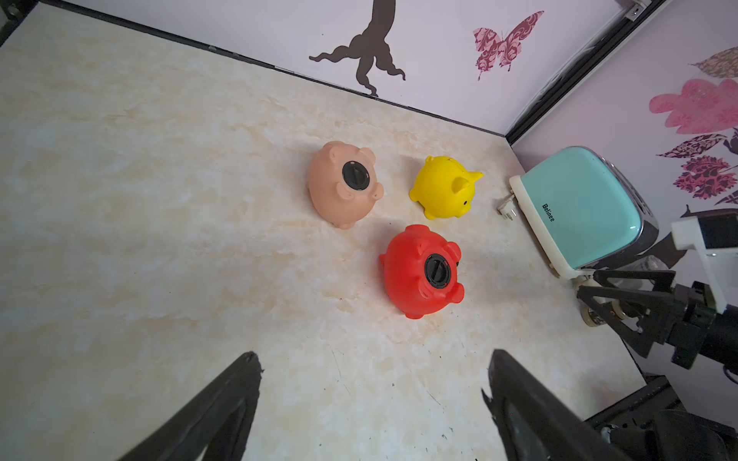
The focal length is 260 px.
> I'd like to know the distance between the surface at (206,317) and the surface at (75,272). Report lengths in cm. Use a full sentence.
The actual distance between the surface at (206,317) and the surface at (75,272) is close to 13.3 centimetres.
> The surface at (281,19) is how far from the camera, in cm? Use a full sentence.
The surface at (281,19) has a depth from the camera of 52.7 centimetres.
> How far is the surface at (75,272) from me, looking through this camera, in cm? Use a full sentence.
Along the camera's viewing axis, the surface at (75,272) is 26.8 centimetres out.
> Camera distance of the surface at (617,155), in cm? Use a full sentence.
The camera is separated from the surface at (617,155) by 69.4 centimetres.
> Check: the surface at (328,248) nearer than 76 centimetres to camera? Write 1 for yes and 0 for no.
1
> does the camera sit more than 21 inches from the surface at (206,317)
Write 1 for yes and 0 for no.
0
